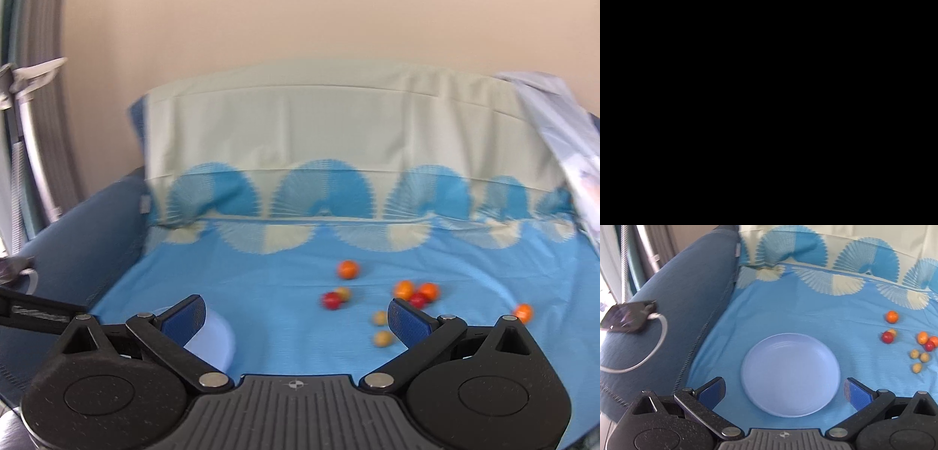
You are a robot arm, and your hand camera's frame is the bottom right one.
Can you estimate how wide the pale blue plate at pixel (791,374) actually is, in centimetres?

Just about 19.7 centimetres.

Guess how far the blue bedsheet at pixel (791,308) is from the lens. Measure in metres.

It's 0.505 metres away.

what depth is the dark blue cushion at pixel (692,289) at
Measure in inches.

Maybe 14.5 inches.

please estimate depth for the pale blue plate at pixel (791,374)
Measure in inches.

Somewhere near 14.5 inches.

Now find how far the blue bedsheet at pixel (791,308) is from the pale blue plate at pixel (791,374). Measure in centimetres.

approx 20.7 centimetres

